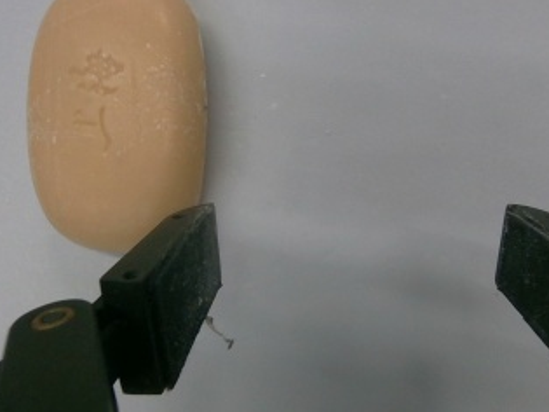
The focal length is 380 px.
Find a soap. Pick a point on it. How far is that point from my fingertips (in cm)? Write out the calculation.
Where the fingertips would meet: pixel (358, 227), depth: about 11.2 cm
Soap: pixel (117, 93), depth: about 11.2 cm
Forward = object depth - fingertip depth = 11.2 - 11.2 = 0.0 cm
Right of the fingertips: about -7.1 cm
Down from the fingertips: about -4.0 cm
Straight-line distance = sqrt(forward^2 + right^2 + down^2) = sqrt(0.0^2 + (-7.1)^2 + (-4.0)^2) = 8.1 cm
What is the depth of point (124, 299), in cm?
6.4
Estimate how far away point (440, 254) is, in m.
0.130
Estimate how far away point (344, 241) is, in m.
0.132
